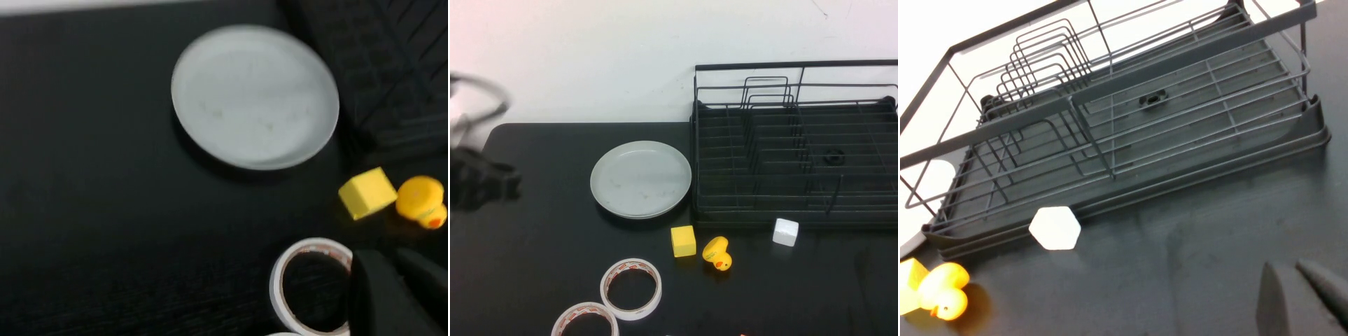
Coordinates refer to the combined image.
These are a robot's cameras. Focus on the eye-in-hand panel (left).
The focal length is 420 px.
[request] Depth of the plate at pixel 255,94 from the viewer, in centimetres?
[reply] 50.5
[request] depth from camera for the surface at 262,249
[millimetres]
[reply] 417
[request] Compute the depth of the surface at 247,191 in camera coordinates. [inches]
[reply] 17.5
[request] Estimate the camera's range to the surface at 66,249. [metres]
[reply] 0.394
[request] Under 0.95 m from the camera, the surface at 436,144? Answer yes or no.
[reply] Yes
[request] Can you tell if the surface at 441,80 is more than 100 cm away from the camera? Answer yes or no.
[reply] No
